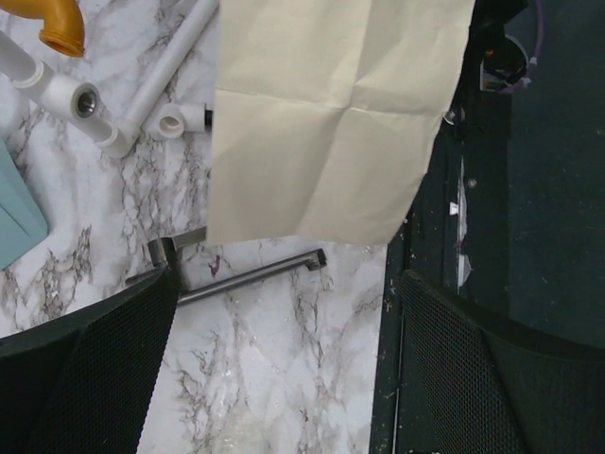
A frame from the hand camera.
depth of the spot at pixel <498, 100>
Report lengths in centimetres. 50.4 cm.
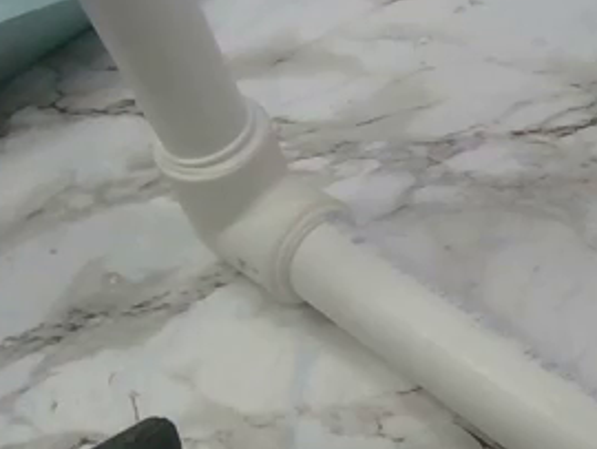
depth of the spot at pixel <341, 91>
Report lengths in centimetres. 32.8 cm.
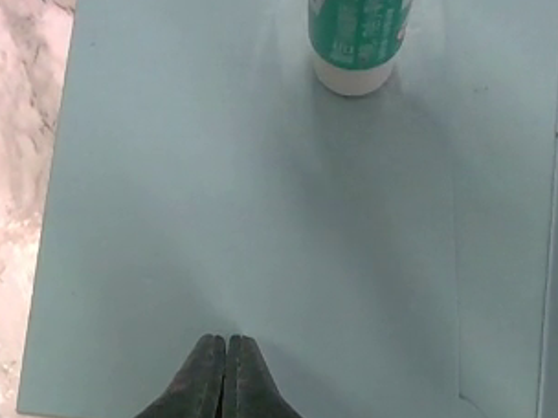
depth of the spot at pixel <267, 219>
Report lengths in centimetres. 15.7 cm.
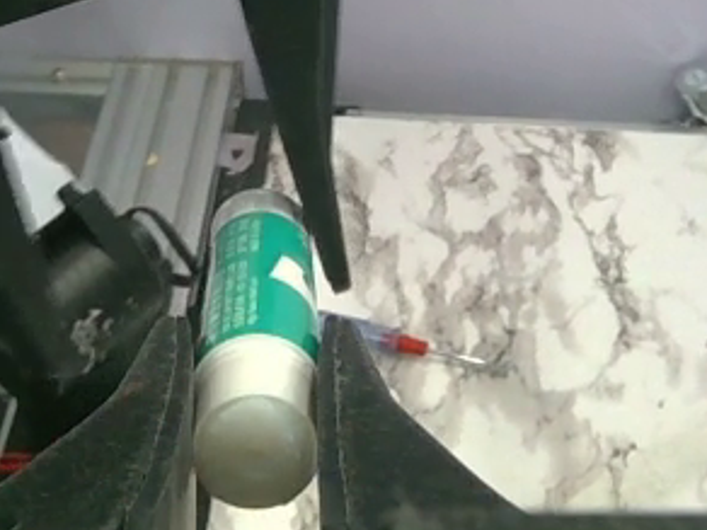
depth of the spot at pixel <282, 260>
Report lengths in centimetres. 15.7 cm.
